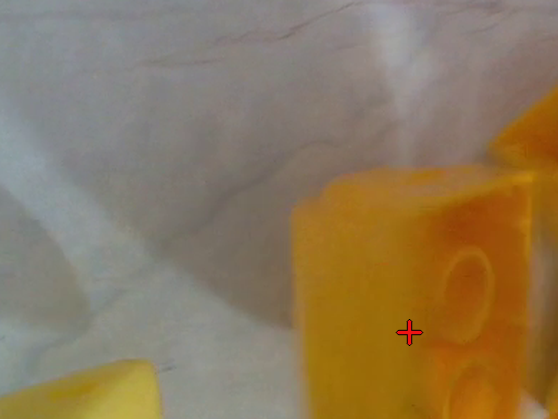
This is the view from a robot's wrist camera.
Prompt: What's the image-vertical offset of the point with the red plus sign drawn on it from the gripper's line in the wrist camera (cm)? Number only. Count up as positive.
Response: 2.3

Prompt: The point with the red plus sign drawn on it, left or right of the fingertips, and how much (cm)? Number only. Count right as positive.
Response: 0.6

